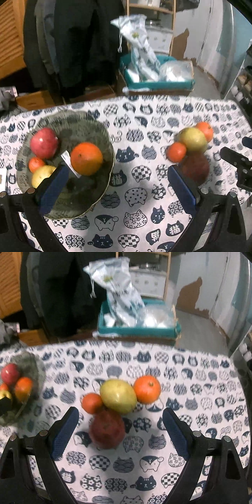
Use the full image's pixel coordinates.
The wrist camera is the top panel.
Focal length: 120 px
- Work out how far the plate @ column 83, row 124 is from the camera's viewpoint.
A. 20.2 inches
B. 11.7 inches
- B. 11.7 inches
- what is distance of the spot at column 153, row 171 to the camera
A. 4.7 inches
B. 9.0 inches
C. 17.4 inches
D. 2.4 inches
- B. 9.0 inches
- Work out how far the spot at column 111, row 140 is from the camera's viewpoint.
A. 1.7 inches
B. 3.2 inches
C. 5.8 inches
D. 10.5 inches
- D. 10.5 inches
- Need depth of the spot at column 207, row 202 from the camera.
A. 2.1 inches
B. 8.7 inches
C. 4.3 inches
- A. 2.1 inches
